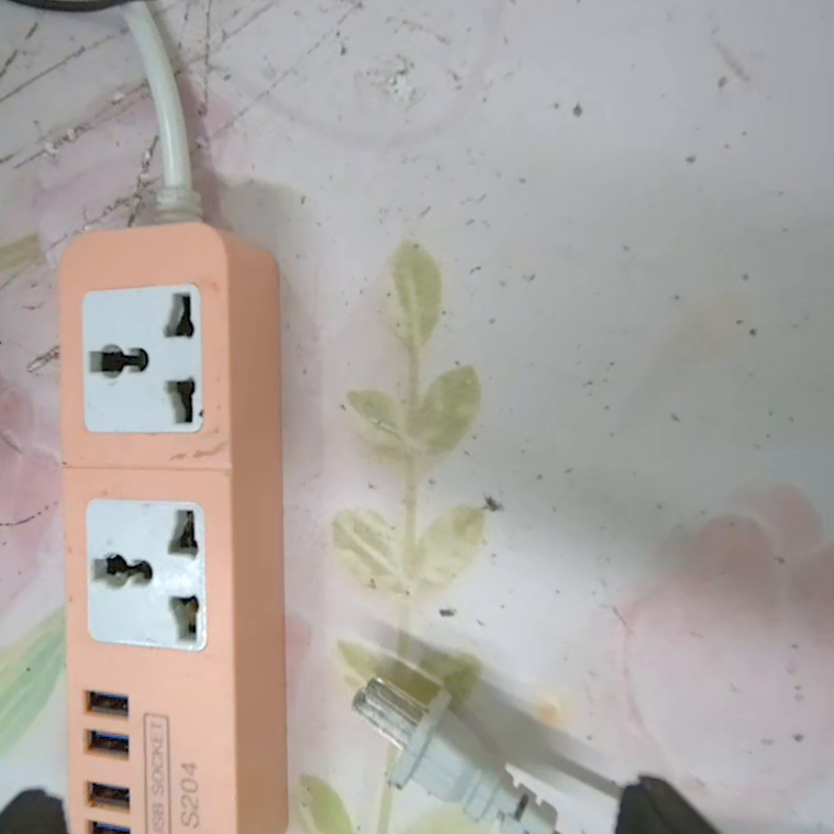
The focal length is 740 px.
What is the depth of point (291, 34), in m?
0.20
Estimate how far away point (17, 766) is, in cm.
23.5
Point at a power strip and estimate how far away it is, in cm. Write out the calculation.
Pixel: (171, 290)
Edge pixels: (66, 571), (281, 568)
Apparent size = √((281 − 66)² + (571 − 568)²) = 215 px
Real size ≈ 5.5 cm
Distance from the camera = focal length × real size ÷ apparent size = 740 × 5.5 ÷ 215 = 18.9 cm
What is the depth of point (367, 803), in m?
0.20
